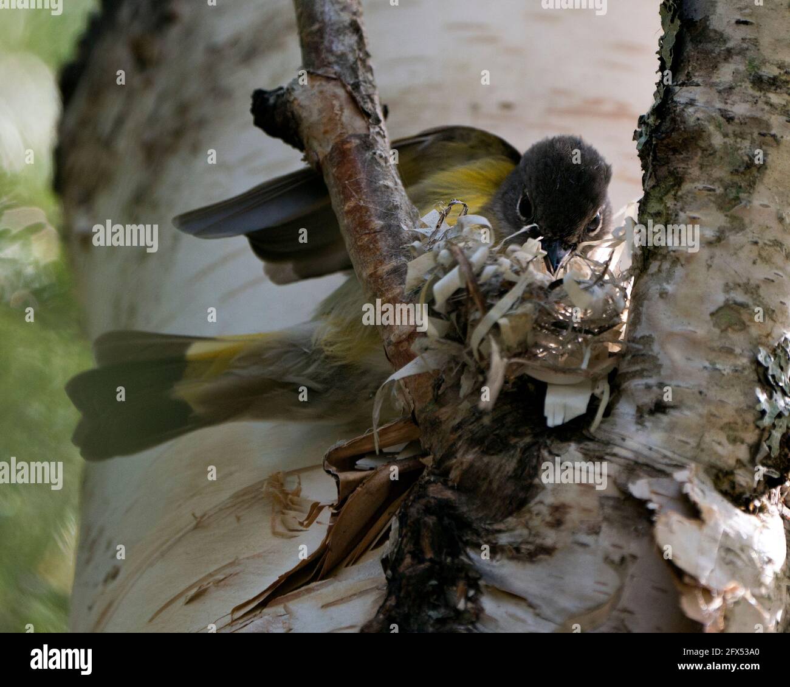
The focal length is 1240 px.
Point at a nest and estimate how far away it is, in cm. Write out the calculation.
Location: (516, 313)
Endpoints: (409, 270), (620, 353)
Span in pixels = sqrt((620 - 409)^2 + (353 - 270)^2) = 227 px
True span ≈ 4.8 cm
Depth = focal length * true span / span in pixels = 1240 * 4.8 / 227 = 26.2 cm
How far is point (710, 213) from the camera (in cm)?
26.4
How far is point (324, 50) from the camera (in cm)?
32.7
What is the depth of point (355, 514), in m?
0.270
